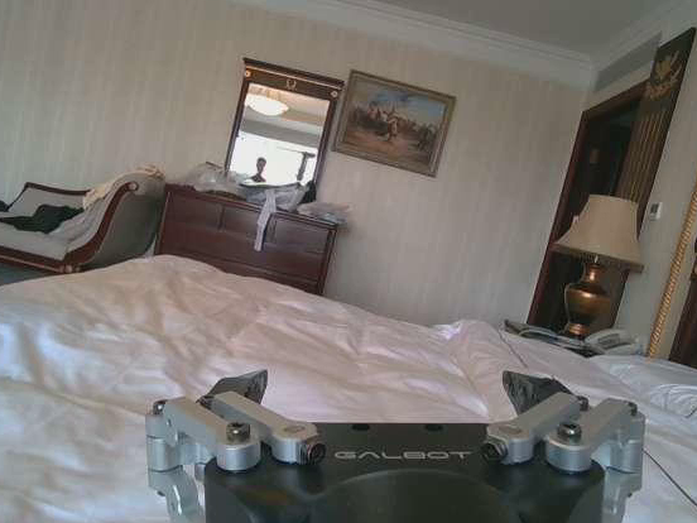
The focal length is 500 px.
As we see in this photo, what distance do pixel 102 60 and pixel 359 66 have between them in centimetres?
194.2

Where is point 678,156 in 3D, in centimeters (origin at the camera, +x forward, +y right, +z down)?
(237.3, 162.8, -52.1)

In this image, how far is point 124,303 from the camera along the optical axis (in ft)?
3.640

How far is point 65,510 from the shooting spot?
0.452 meters

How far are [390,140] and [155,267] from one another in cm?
252.8

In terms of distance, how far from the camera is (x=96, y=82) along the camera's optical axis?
378.6 cm

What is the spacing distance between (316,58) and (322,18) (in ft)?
0.992

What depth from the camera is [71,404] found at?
2.062 ft

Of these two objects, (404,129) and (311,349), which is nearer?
(311,349)

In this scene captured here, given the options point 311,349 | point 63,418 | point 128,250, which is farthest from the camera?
point 128,250

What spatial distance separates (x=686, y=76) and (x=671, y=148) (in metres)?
0.383

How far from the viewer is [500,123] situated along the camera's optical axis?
3742mm

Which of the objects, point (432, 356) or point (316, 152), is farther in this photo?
point (316, 152)

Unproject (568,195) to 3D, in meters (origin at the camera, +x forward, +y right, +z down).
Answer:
(3.655, 1.654, -0.498)

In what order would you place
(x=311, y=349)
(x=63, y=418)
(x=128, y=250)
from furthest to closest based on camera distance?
(x=128, y=250), (x=311, y=349), (x=63, y=418)

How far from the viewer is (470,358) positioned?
131.4cm

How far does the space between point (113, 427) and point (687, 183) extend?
2565 millimetres

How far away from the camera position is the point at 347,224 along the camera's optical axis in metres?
3.831

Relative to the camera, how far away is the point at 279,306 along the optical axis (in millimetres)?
1517

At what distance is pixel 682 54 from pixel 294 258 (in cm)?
250.2

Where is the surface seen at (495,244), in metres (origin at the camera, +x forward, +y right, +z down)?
(3.817, 1.146, -0.132)

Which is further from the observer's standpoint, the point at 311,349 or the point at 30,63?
the point at 30,63

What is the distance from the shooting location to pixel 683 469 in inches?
26.82
